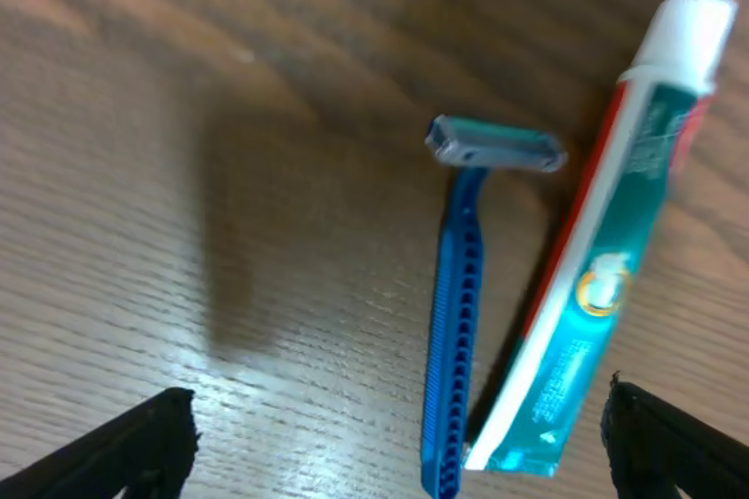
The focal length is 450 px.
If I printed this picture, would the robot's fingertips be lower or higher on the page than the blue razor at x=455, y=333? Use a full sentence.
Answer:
In the picture, the robot's fingertips appear lower than the blue razor at x=455, y=333.
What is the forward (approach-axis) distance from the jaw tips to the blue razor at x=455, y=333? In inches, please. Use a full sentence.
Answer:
The remaining forward travel before the fingers are even with the blue razor at x=455, y=333 is 1.5 in.
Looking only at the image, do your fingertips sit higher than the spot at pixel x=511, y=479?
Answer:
Yes.
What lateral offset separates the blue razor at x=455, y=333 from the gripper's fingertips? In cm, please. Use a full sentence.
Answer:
The sideways correction needed to align the end effector with the blue razor at x=455, y=333 is 2.0 cm right.
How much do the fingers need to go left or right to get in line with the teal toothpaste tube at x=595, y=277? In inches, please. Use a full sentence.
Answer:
The arm's lateral step to align the jaws with the teal toothpaste tube at x=595, y=277 is 2.2 in right.
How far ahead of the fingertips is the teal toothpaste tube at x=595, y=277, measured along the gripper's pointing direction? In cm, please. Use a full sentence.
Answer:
Looking down the gripper's axis, the fingertips are behind the teal toothpaste tube at x=595, y=277 by 3.5 cm.
